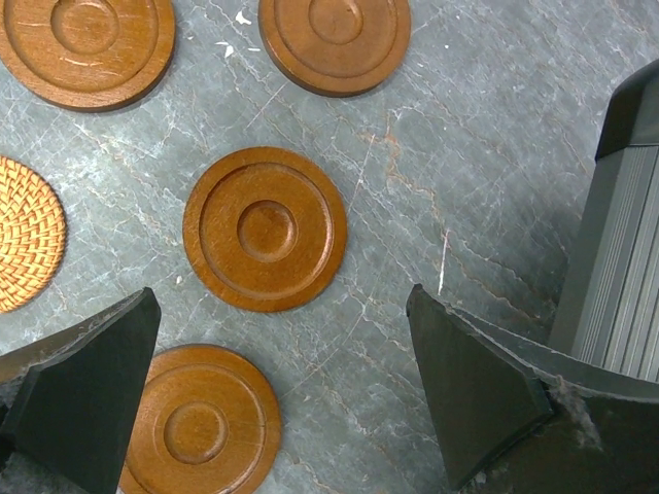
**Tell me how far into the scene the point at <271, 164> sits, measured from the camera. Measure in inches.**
Roughly 11.6 inches from the viewpoint.

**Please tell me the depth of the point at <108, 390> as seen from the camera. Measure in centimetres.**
Roughly 10.2 centimetres from the viewpoint.

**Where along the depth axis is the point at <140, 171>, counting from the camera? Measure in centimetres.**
The camera is 27.8 centimetres from the point at <140, 171>.

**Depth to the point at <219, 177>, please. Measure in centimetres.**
Approximately 28.2 centimetres.

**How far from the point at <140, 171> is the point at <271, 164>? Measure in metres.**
It's about 0.085 metres.

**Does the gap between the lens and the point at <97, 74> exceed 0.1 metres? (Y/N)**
Y

